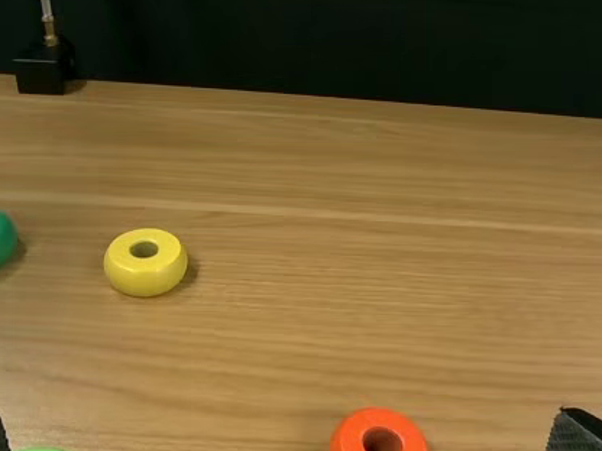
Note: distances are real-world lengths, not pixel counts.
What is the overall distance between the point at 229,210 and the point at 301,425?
7.41 inches

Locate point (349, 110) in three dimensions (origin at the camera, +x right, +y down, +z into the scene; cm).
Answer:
(5.0, -11.9, 58.5)

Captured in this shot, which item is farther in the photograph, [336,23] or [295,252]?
[336,23]

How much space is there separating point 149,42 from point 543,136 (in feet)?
1.516

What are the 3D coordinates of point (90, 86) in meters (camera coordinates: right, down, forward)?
(-0.220, -0.146, 0.579)

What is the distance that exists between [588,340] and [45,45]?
556 mm

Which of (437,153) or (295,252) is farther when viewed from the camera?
(437,153)

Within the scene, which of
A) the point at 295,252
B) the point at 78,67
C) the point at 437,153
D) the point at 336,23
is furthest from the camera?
the point at 78,67

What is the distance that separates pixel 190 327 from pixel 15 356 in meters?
0.091

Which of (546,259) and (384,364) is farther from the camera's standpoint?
(546,259)

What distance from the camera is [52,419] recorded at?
0.829ft

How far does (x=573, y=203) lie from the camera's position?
0.470 metres

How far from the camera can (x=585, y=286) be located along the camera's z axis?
14.85 inches

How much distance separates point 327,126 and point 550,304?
27.1 centimetres

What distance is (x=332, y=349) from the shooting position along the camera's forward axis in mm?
309

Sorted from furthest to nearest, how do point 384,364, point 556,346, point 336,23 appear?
point 336,23, point 556,346, point 384,364

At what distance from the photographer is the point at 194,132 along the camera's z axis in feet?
1.677

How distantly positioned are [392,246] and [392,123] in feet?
0.689

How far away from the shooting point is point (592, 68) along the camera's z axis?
66.9 centimetres

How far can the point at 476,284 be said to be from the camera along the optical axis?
14.51 inches

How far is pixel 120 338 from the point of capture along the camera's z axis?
0.977 feet

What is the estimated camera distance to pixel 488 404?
0.288m

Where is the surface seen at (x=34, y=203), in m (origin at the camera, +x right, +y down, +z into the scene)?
(-0.193, -0.016, 0.396)
